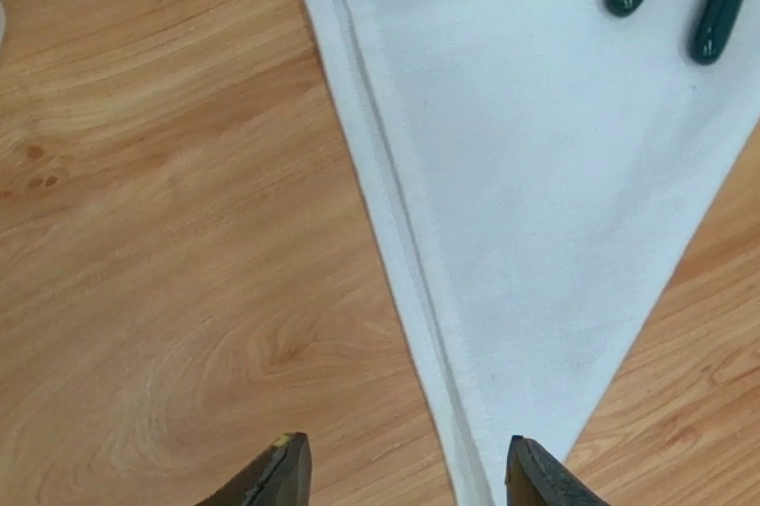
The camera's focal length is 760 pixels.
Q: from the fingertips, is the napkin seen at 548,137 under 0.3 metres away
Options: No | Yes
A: Yes
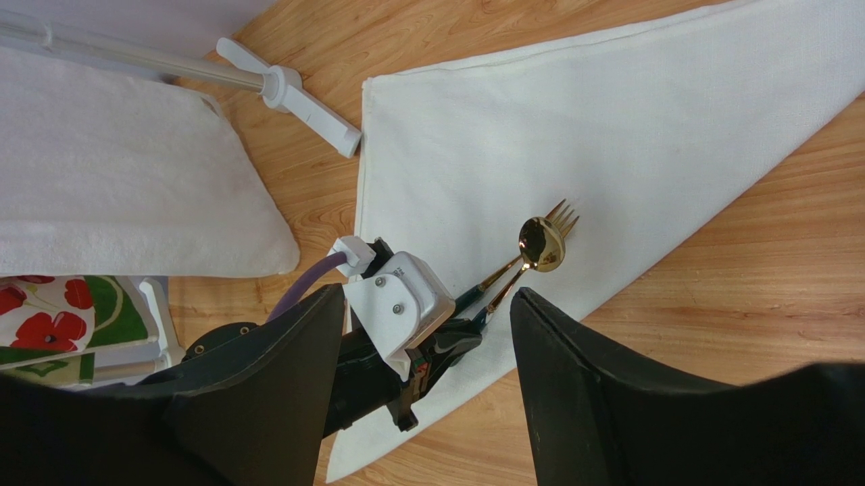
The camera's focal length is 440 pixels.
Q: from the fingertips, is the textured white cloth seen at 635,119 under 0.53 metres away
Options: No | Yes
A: Yes
